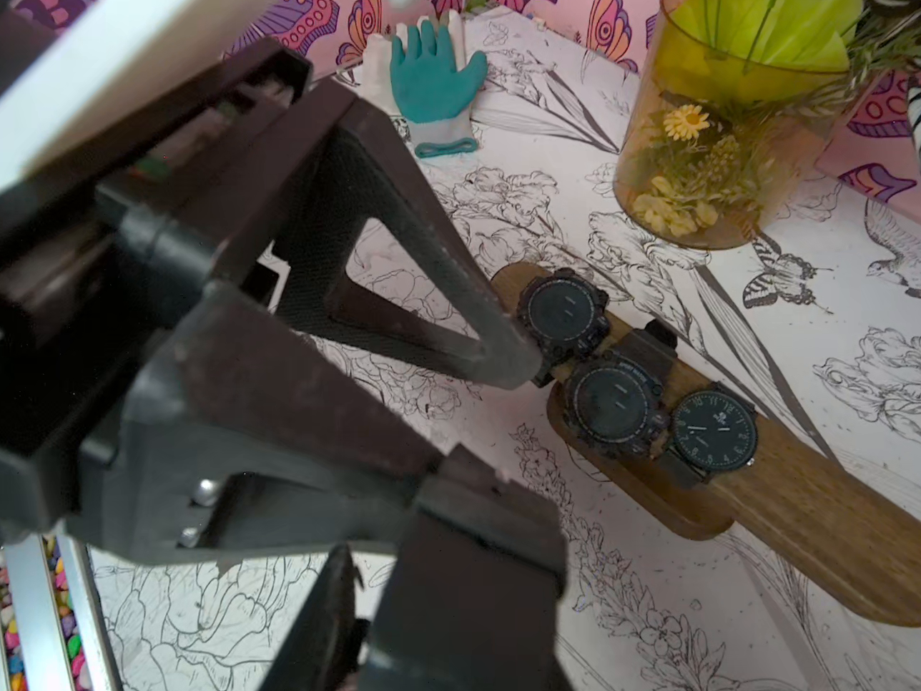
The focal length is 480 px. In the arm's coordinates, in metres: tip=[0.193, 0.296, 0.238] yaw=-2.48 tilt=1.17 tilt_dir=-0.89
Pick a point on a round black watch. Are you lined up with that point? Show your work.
Round black watch: pixel (562, 303)
Going straight down, the gripper lands at: (436, 679)
Error right in the picture ≈ 0.081 m
Error up in the picture ≈ 0.164 m
Picture right, in the arm's axes = (cos(yaw), sin(yaw)) = (cos(-2.48), sin(-2.48)) = (-0.789, -0.614)
Picture up, in the arm's axes = (-sin(yaw), cos(yaw)) = (0.614, -0.789)
Move = error right · picture right + error up · picture up = 0.081 · (-0.789, -0.614) + 0.164 · (0.614, -0.789) = (0.037, -0.179) m
Goal = tip + move = (0.193, 0.296) + (0.037, -0.179) = (0.230, 0.117) m
Distance to move = √(0.037² + (-0.179)²) = 0.183 m
Lined up (within 0.02 m)? 0.183 ≥ 0.02, so no
